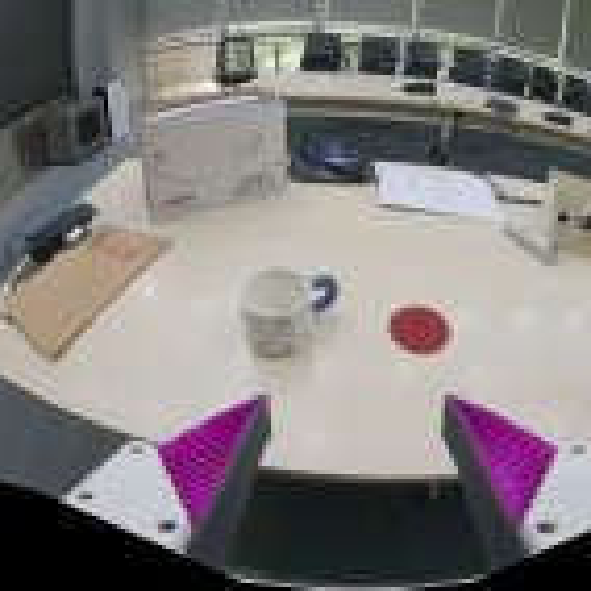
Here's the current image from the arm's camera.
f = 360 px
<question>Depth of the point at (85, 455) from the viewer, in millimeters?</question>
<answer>approx. 1063 millimeters</answer>
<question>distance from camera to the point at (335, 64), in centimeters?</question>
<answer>approx. 399.6 centimeters</answer>
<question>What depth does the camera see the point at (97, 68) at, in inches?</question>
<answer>approx. 132.3 inches</answer>
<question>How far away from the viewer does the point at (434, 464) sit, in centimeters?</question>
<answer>approx. 35.1 centimeters</answer>
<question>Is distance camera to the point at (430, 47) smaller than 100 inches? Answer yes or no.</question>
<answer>no</answer>
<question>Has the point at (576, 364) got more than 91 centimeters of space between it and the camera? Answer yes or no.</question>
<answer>no</answer>
